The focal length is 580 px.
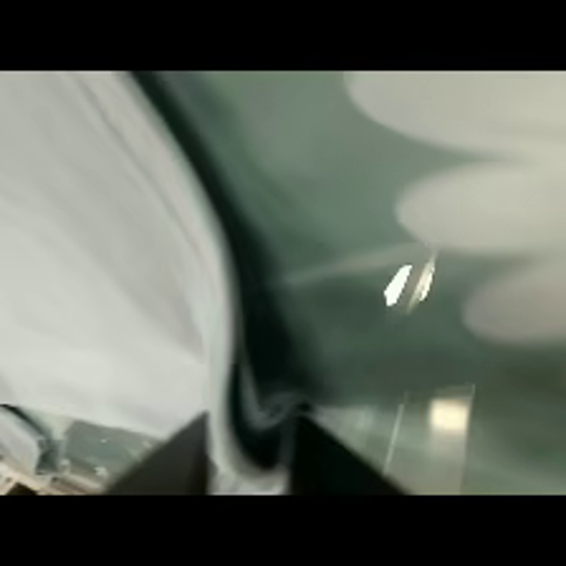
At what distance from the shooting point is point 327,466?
14.9cm

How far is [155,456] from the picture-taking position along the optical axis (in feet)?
0.494

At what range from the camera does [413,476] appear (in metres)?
0.204

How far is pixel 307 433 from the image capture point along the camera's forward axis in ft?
0.565

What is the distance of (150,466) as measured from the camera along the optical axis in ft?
0.484
